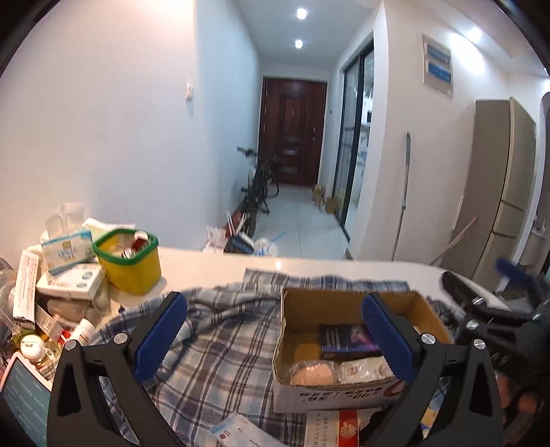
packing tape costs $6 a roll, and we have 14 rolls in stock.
Say whether the point at (213, 271) is located less than 80 cm from the camera that shot this.
yes
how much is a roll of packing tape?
a roll of packing tape is $6.
The point at (219, 347) vs the point at (359, 362): how much deeper into the scene is the first? Report lengths in cm.
3.8
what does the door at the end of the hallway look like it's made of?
it looks like dark brown wood.
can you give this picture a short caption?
a gripper reaches over an open box on a cluttered table, with a hallway behind.
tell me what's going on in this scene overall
black gripper fingers hang over a table covered with a plaid cloth, where an open box holds a few packaged items. more small things are crowded on the left side of the table. behind it there's a bright room with white walls and a hallway leading to a dark door.
Distance of the point at (213, 271) relative to the point at (219, 347)? Report lengths in cm.
19.5
